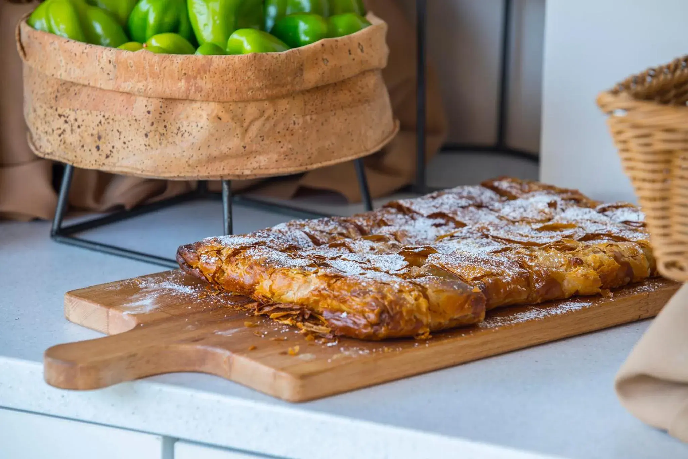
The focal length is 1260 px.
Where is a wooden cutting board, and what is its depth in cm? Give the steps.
Location: (281, 351)
Edges: (45, 356), (656, 313)
Span in pixels = √((656 - 45)² + (356 - 313)²) = 613 px
Real span ≈ 38.7 cm
Depth = focal length × real span / span in pixels = 1260 × 38.7 / 613 = 79.5 cm
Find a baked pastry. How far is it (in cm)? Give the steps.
Location: (431, 260)
Edges: (187, 270), (648, 239)
Span in pixels = √((648 - 187)² + (270 - 239)²) = 462 px
Real span ≈ 31.6 cm
Depth = focal length × real span / span in pixels = 1260 × 31.6 / 462 = 86.2 cm
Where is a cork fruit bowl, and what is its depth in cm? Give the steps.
Location: (207, 105)
Edges: (25, 105), (389, 105)
Span in pixels = 389 - 25 = 364 px
Real span ≈ 27.4 cm
Depth = focal length × real span / span in pixels = 1260 × 27.4 / 364 = 94.8 cm
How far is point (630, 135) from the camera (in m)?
0.656
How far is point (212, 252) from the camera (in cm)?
86.6
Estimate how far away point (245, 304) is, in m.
0.853
